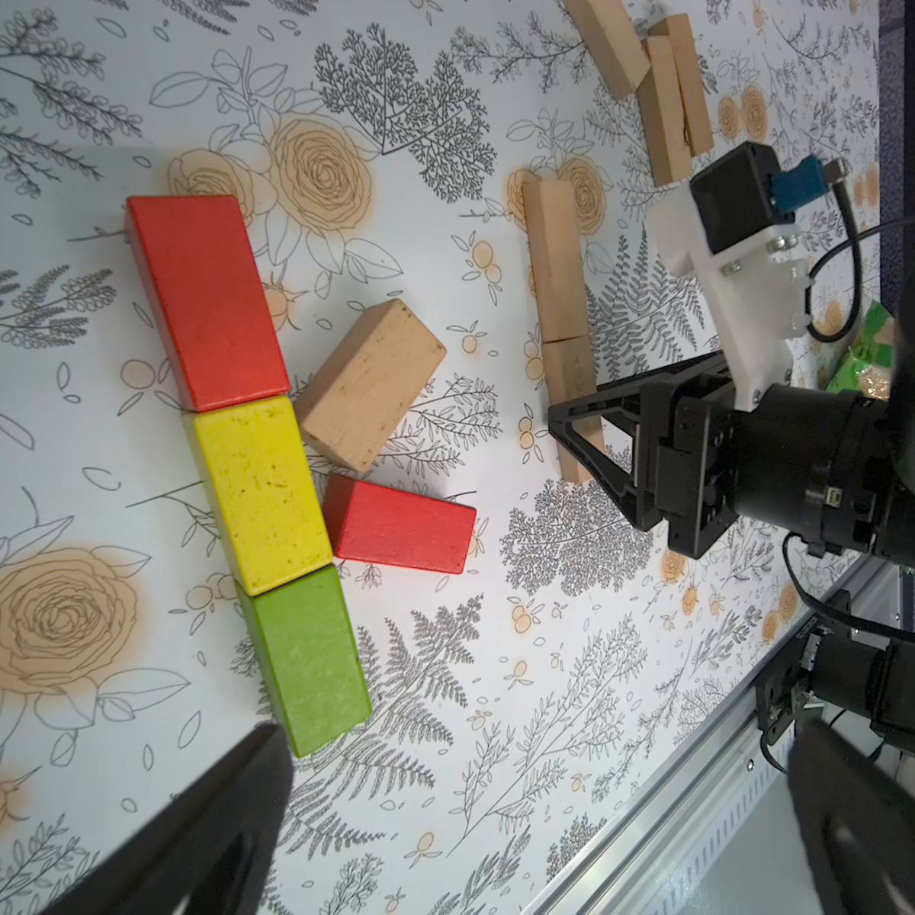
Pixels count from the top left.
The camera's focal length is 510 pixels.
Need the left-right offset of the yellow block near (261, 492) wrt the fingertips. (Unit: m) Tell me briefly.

Estimate: 0.091 m to the left.

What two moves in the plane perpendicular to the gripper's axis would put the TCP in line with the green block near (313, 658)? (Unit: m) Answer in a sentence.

To center the green block near (313, 658) on the tool axis, the gripper moves 0.079 m to the left and 0.058 m down.

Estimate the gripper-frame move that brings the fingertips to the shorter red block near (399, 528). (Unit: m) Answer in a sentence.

Shift 0.053 m to the left, 0.029 m down and 0.109 m forward.

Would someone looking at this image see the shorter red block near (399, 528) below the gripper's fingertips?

No.

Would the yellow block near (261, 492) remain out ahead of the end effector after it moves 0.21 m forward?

no

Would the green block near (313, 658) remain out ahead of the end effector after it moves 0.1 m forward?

no

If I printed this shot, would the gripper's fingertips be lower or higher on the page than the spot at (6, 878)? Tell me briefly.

The gripper's fingertips are higher in the shot.

